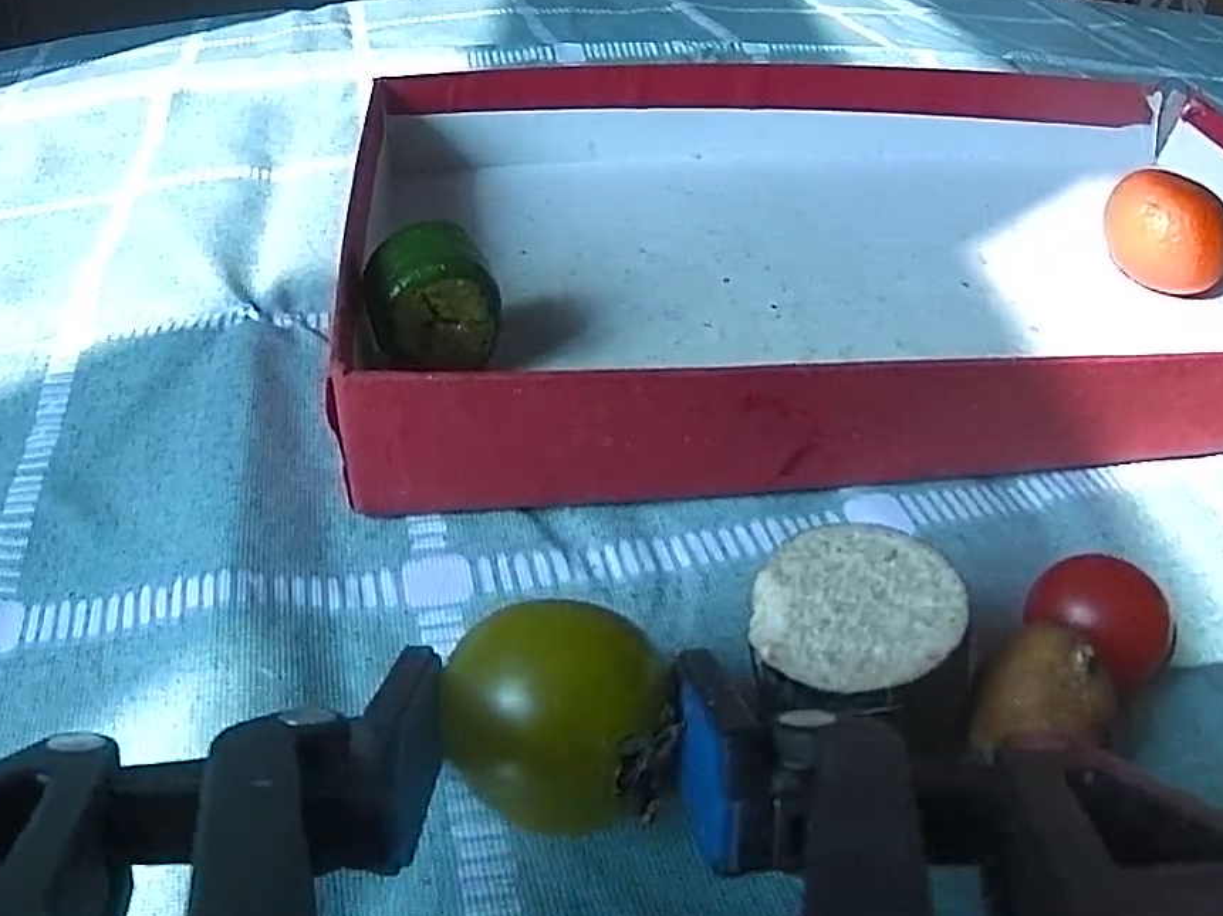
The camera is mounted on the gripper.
In reality, the dark green tomato seen at column 556, row 690 is 30mm wide.
The distance from the dark green tomato seen at column 556, row 690 to the orange seen at column 1171, row 235 is 250mm.
In this image, the depth of the dark green tomato seen at column 556, row 690 is roughly 134mm.
